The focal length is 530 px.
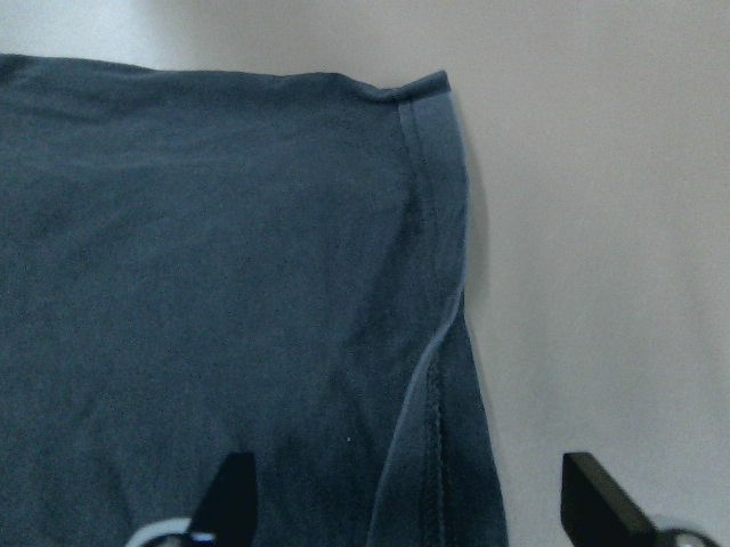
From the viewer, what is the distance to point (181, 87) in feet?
0.821

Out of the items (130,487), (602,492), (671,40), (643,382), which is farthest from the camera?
(671,40)

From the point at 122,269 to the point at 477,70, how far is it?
205mm

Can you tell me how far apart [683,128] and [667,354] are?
4.92 inches

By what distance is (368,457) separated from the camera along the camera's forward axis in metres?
0.192

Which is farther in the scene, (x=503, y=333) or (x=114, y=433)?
(x=503, y=333)

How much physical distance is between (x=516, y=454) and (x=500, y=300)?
64 millimetres

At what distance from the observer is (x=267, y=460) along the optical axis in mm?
187

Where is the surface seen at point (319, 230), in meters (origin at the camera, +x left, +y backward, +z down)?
(0.020, -0.225, -0.018)

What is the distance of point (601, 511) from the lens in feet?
0.395

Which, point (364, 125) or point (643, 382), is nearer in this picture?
point (643, 382)

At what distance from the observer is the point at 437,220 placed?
0.764ft

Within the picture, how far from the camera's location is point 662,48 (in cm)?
29.2

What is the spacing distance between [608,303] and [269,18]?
0.748 ft

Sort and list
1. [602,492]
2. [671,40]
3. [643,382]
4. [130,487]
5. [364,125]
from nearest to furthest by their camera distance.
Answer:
[602,492], [130,487], [643,382], [364,125], [671,40]

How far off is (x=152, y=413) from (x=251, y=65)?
0.180 meters

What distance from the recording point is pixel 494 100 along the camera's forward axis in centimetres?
27.8

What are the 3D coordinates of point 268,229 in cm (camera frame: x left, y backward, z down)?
(4.2, -22.4, -1.8)

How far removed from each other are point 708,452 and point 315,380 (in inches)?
6.22

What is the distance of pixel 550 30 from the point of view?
298 mm

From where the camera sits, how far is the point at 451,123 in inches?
10.17

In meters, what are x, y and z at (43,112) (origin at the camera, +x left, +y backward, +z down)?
(0.148, -0.242, -0.073)

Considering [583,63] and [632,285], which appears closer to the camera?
[632,285]
